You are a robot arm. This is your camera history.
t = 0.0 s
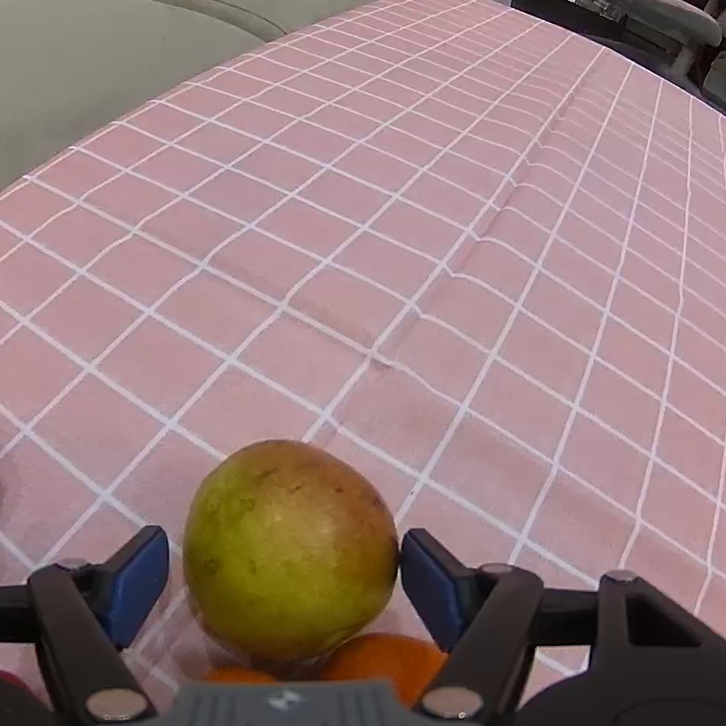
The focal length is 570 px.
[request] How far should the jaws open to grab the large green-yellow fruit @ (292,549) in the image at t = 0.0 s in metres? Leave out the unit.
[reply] 0.054
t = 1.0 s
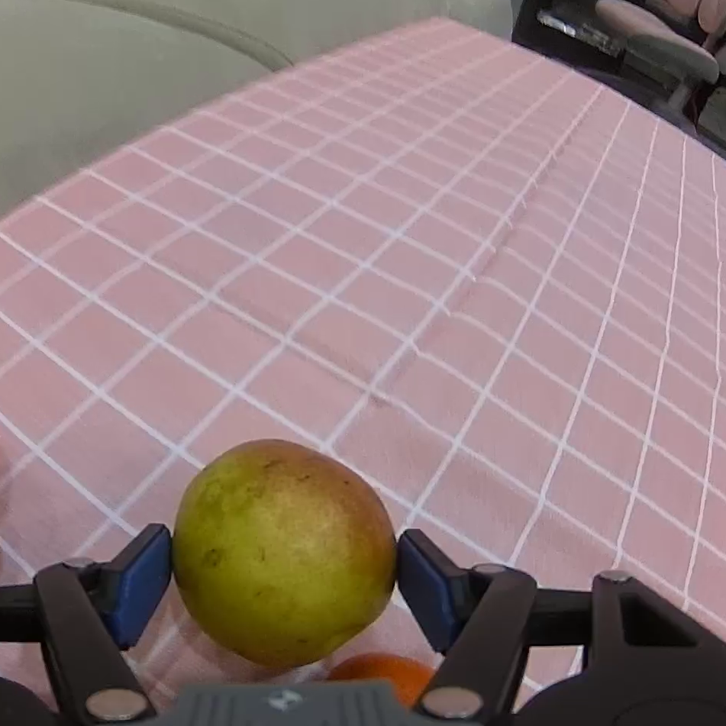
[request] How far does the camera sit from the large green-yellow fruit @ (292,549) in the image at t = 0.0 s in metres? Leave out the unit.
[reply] 0.122
